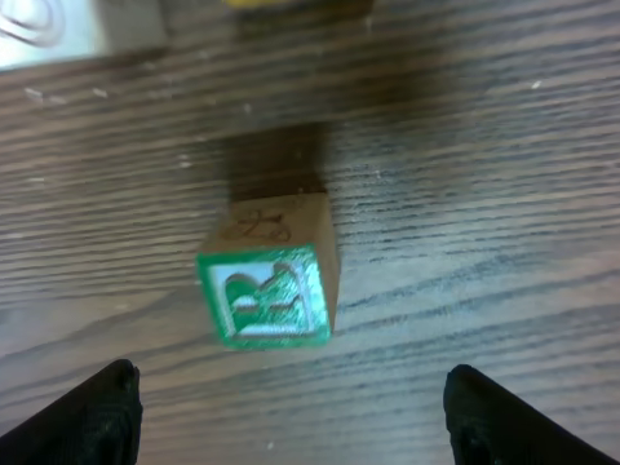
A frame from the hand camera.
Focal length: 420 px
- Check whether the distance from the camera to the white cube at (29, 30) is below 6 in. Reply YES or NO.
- YES
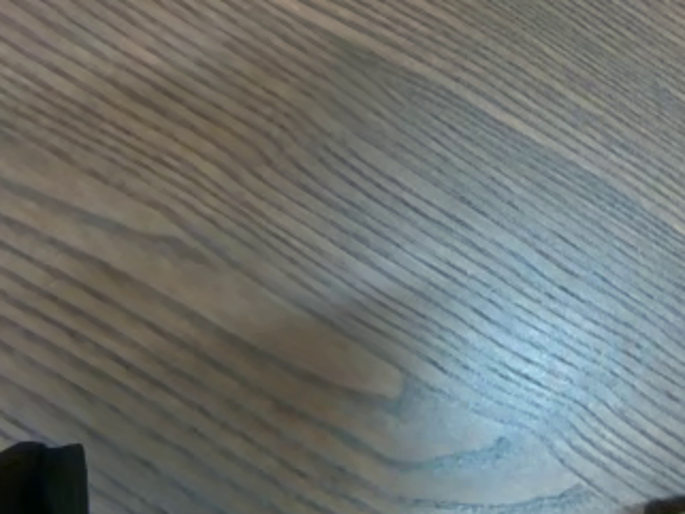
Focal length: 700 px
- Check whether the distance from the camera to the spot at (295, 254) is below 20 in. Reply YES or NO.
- YES
